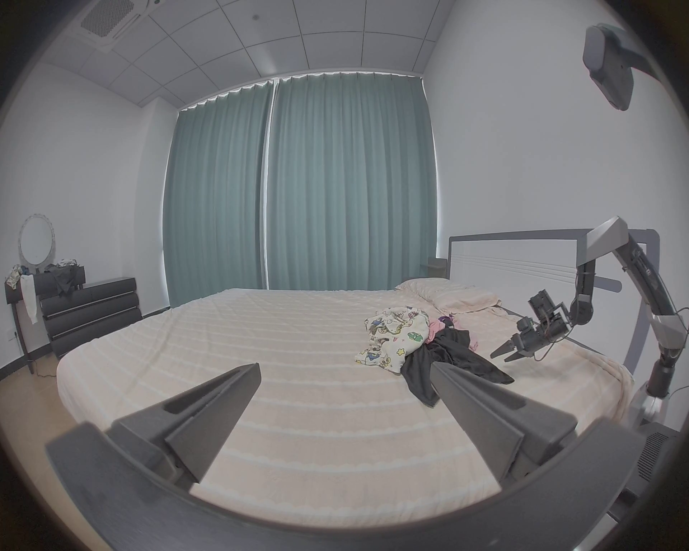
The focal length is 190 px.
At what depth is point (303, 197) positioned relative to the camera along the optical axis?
1.776 meters

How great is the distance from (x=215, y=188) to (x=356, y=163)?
1.616 m

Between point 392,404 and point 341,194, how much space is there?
1.789 metres

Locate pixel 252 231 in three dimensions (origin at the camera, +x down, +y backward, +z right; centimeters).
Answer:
(-46.3, -182.7, -97.1)

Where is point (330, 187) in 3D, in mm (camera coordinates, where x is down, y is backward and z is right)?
(-878, -1757, -131)

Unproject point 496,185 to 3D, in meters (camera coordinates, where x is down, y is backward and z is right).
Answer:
(-0.556, -0.878, 0.943)

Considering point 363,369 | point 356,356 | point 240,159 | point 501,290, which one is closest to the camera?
point 363,369

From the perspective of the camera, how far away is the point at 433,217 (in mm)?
1776

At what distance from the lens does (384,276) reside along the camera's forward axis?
188.8 cm

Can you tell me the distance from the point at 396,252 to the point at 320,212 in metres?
0.871

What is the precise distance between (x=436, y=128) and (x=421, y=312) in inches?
79.43

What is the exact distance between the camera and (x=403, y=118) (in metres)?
1.613

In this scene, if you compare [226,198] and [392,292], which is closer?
[392,292]

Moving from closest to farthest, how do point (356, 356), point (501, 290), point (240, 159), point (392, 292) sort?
point (356, 356)
point (501, 290)
point (392, 292)
point (240, 159)

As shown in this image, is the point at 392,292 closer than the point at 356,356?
No

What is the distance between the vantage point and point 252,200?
5.839ft

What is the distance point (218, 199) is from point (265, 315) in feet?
5.565

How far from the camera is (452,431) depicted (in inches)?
10.55

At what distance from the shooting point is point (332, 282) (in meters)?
1.898

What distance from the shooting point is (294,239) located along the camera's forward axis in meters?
1.841

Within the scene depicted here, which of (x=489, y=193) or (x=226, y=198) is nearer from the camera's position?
(x=489, y=193)

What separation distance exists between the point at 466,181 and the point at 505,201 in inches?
19.09

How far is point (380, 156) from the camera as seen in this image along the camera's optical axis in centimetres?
169.7
